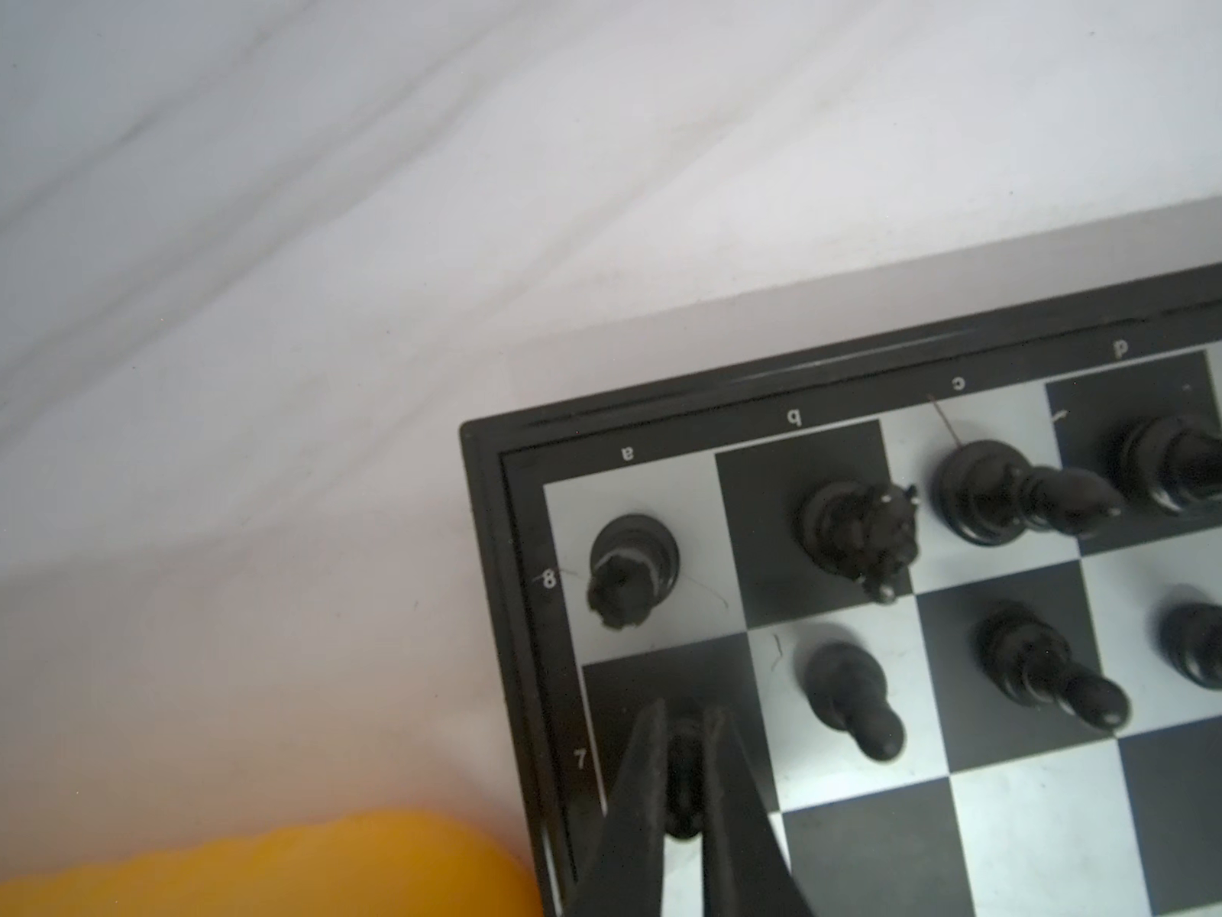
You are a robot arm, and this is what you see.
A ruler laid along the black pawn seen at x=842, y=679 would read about 0.9 in.
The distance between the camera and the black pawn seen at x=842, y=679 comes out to 3.9 in.
